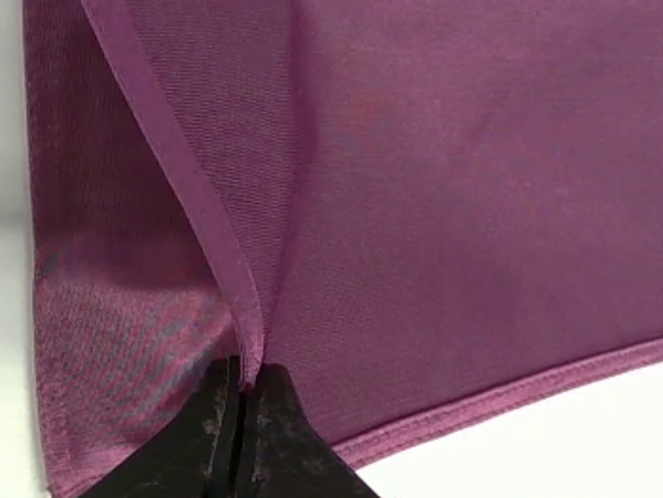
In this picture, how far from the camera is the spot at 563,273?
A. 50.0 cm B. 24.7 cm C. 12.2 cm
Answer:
B
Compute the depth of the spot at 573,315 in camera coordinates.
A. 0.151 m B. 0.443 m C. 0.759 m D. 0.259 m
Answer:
D
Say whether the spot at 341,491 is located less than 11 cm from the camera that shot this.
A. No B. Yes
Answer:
B
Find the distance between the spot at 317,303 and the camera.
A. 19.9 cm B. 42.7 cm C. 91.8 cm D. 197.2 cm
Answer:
A
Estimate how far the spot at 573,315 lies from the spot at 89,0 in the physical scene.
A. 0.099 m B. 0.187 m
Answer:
B
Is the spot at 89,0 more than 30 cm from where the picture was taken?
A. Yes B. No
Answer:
B
